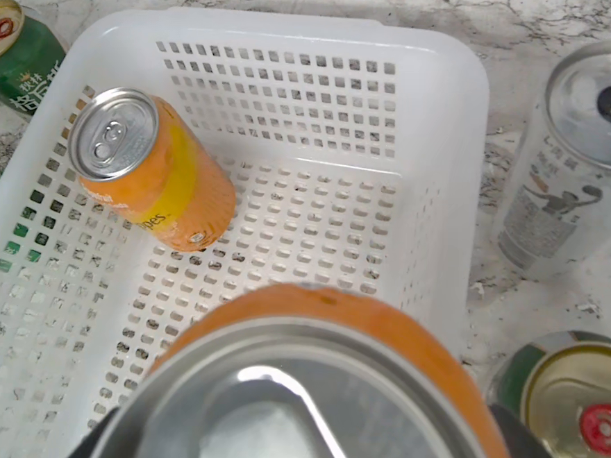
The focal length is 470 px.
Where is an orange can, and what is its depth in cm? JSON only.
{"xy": [141, 163], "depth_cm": 24.0}
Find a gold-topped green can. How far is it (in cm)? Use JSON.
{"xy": [7, 47], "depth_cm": 31.4}
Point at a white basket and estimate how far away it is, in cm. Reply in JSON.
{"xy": [336, 114], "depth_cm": 30.8}
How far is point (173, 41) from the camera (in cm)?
30.7
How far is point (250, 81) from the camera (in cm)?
31.1
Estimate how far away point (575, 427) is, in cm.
16.4
